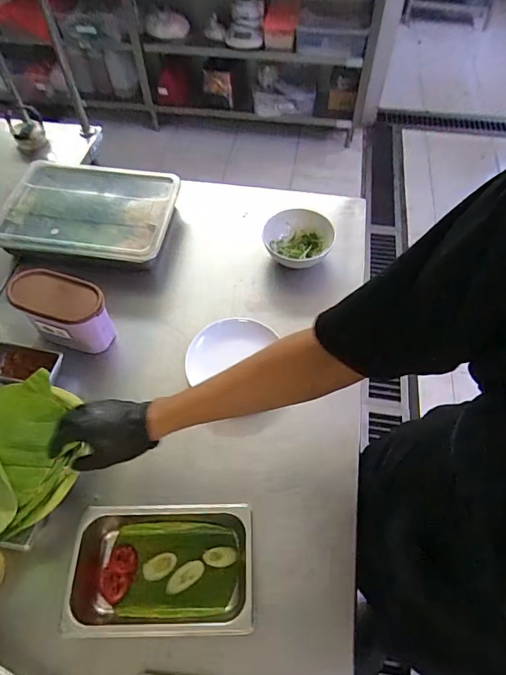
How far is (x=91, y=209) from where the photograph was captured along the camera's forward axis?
100.6 centimetres

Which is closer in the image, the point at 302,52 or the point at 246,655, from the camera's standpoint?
the point at 246,655

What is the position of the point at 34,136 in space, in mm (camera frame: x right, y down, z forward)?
(-630, -579, 1222)

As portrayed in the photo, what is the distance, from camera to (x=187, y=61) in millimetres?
2191

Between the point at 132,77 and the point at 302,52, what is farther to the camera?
the point at 132,77

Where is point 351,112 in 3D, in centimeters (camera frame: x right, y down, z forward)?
(53.6, -122.4, 230.1)

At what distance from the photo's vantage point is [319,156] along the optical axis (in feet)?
8.25

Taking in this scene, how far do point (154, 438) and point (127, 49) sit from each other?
2.42 metres

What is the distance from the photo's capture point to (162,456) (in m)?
0.73

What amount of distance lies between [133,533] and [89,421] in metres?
0.23

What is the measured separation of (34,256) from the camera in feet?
3.02

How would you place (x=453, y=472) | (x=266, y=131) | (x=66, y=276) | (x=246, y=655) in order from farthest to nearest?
(x=266, y=131), (x=66, y=276), (x=246, y=655), (x=453, y=472)

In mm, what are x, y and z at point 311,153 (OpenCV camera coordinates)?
(343, -1080, 2493)

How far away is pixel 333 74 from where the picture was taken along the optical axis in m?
2.12

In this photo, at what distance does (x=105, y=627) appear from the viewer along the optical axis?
1.825ft

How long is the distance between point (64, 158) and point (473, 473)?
132.4 cm

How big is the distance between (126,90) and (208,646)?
2620 millimetres

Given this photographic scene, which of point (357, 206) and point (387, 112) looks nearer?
point (357, 206)

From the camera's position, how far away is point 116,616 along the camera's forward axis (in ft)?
1.99

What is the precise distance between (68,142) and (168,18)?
1354 millimetres

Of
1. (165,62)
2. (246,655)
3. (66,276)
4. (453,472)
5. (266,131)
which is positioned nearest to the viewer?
(453,472)

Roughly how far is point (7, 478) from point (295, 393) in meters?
0.45

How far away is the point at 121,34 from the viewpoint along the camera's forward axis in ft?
7.19
